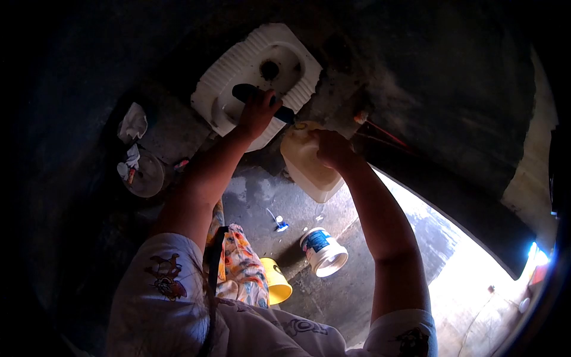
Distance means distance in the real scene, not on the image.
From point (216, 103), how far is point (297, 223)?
1.024m

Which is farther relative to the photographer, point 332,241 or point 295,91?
point 332,241

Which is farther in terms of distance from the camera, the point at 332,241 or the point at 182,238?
the point at 332,241

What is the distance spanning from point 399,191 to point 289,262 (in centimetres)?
125.2

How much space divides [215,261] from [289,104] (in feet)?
2.293

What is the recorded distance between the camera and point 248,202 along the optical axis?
111.5cm

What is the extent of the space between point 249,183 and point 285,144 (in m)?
0.680

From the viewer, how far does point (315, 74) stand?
29.98 inches

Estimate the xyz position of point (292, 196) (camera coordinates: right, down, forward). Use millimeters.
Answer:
(49, 158, 1220)

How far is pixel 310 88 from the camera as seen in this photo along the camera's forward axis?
788 millimetres

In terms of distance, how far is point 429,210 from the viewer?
3.894 ft

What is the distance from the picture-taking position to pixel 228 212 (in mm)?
1093

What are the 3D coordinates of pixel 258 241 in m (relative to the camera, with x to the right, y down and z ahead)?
(-0.201, 0.513, 1.285)

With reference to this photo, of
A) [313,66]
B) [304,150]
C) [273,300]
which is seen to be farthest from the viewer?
[273,300]

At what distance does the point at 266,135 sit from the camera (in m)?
0.833

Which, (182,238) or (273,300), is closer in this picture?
(182,238)

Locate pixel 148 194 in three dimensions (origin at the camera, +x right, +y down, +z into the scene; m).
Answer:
(-0.640, 0.100, 0.670)

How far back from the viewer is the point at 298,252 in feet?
5.004

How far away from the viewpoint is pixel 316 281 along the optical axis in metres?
1.513

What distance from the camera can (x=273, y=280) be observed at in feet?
3.914

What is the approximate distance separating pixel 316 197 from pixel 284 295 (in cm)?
119.2

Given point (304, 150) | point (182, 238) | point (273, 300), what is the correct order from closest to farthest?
1. point (182, 238)
2. point (304, 150)
3. point (273, 300)

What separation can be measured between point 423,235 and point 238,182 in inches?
58.13
